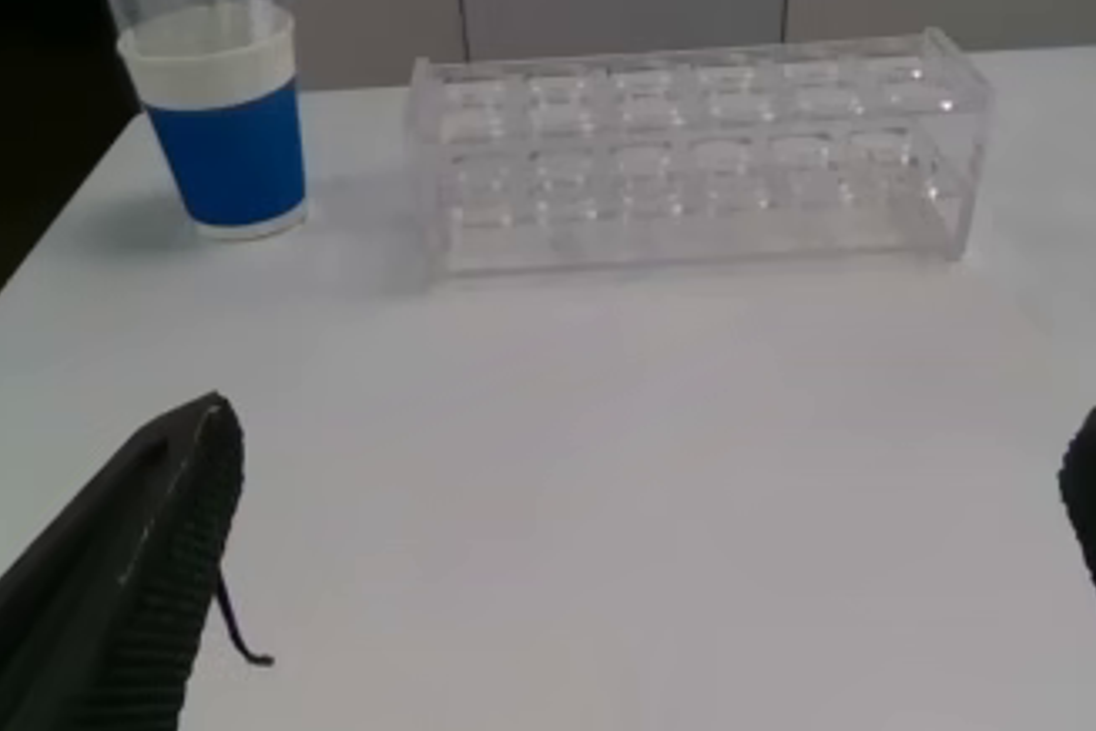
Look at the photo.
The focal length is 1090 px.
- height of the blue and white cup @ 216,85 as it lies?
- 88 mm
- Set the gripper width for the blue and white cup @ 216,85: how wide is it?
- 64 mm
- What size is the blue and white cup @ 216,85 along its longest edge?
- 103 mm
